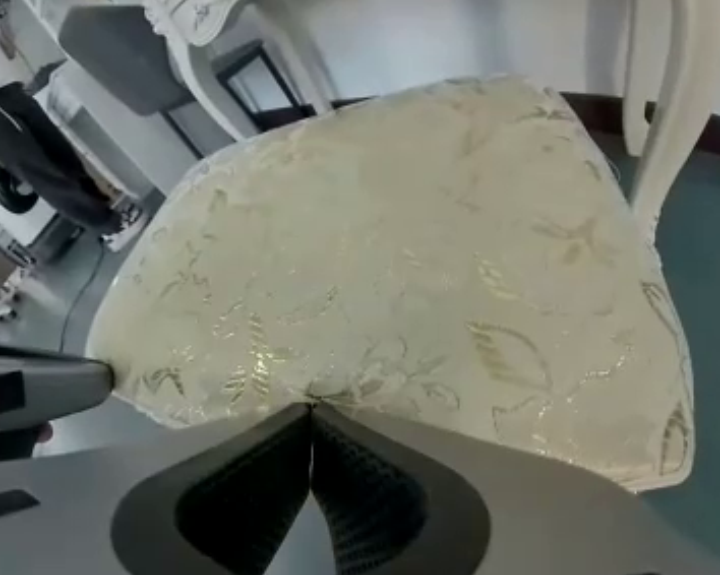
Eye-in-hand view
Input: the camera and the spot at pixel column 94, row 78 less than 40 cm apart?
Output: no
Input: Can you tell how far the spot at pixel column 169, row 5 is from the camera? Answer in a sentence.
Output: It's 38.5 cm away.
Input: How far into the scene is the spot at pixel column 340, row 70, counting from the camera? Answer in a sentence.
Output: It's roughly 87.1 cm from the lens.
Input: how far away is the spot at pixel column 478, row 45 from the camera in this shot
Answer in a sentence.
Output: It's roughly 63.1 cm from the lens.
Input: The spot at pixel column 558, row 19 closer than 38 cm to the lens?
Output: no
